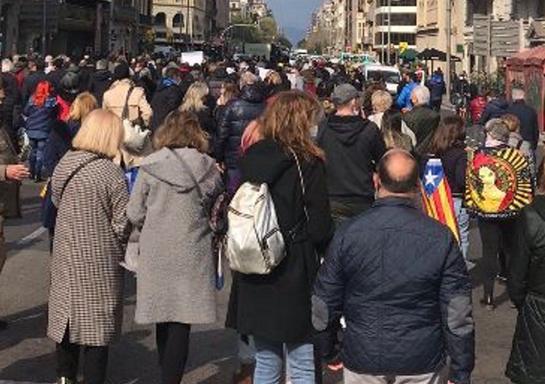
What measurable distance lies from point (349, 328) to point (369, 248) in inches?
15.6

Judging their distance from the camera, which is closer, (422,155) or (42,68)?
(422,155)

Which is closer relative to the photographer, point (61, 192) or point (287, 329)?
point (287, 329)

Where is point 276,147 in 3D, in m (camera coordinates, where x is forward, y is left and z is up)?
(4.59, -0.02, 0.24)

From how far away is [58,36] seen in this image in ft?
182

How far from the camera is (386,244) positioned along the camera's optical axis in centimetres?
371

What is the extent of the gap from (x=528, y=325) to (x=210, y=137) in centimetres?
722

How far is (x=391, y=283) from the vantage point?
369 cm

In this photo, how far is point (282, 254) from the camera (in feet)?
14.3

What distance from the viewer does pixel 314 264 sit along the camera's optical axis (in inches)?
180

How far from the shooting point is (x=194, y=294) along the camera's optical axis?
521 cm

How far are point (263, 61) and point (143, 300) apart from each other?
3219 centimetres

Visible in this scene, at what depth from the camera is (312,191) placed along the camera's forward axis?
15.3 feet

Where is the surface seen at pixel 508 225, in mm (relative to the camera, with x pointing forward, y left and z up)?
(8662, -2347, -337)

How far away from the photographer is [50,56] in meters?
18.4

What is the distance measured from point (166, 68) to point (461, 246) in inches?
311

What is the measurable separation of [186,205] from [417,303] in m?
1.93

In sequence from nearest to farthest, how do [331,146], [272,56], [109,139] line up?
[109,139] < [331,146] < [272,56]

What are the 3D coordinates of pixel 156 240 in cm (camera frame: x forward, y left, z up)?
(523, 71, -30)

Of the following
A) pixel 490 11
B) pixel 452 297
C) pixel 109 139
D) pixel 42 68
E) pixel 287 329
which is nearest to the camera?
pixel 452 297

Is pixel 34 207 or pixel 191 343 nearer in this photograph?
pixel 191 343

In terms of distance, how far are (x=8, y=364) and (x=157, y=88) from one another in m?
10.3

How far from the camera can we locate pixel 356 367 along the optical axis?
12.4 feet
